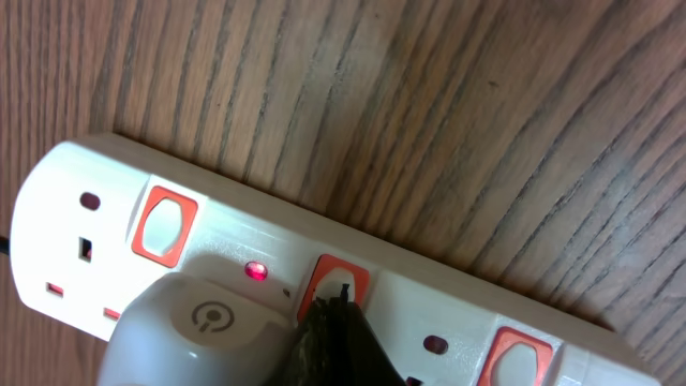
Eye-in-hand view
Is the point at x=45, y=356 or the point at x=478, y=337 the nearer one? Answer in a sentence.

It's the point at x=478, y=337.

Give me the depth of the point at x=597, y=168. No need to be exact. Tell me briefly.

10 centimetres, roughly.

Quick one: depth of the point at x=21, y=73? No need to be exact. Tell me briefly.

Depth: 13 centimetres.

